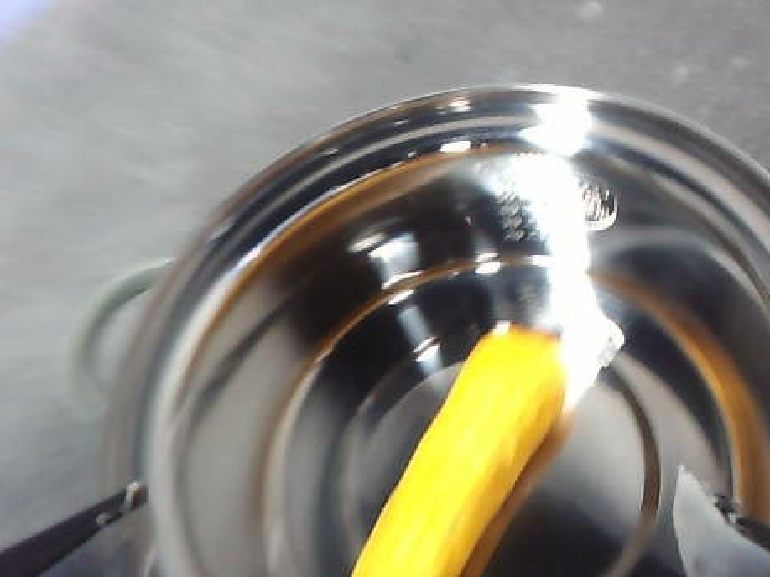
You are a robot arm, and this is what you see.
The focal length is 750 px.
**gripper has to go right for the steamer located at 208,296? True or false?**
false

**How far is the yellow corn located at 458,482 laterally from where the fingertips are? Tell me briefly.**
Probably 1.3 centimetres to the right.

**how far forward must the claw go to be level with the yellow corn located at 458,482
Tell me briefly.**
Looks like 11.3 centimetres.

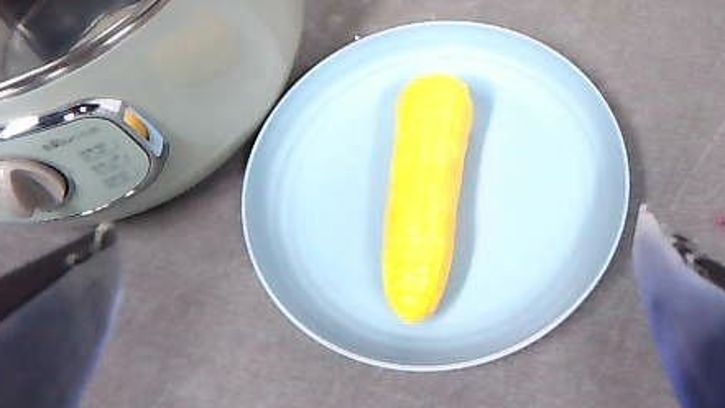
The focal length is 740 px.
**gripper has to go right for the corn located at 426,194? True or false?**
true

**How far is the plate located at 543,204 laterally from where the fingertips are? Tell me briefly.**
Probably 8.4 centimetres to the right.

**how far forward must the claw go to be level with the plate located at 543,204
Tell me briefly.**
Looks like 22.7 centimetres.

